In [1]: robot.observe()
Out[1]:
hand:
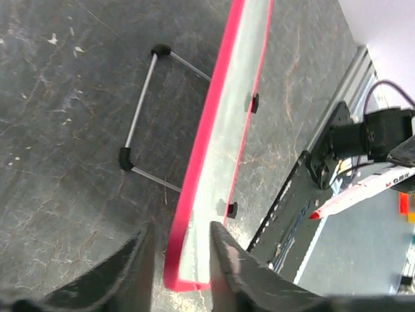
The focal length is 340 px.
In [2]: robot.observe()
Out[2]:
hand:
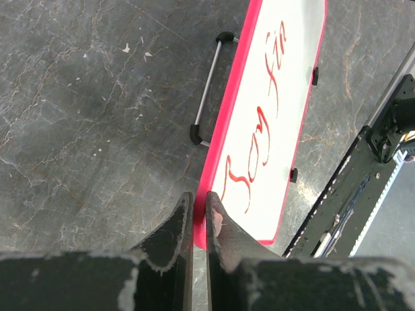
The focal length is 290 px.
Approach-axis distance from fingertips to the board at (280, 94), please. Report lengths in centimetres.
about 13.0 centimetres

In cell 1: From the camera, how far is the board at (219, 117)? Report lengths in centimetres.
about 16.1 centimetres

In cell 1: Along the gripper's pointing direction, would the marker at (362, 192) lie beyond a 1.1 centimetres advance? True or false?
true

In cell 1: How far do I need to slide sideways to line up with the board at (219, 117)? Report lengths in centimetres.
right 1.9 centimetres

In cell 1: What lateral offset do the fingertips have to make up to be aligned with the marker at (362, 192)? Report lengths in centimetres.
right 9.4 centimetres

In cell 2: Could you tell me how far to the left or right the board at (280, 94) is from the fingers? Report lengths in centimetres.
right 7.1 centimetres

